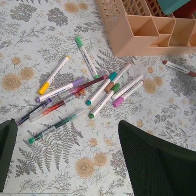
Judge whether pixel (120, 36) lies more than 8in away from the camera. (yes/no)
Yes.
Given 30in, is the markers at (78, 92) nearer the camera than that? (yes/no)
Yes.
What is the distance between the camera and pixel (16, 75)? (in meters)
0.363m.
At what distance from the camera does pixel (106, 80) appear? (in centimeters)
45.2cm.
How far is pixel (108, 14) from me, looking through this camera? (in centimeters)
50.1cm.
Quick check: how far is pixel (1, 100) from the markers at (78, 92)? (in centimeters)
17.0cm.
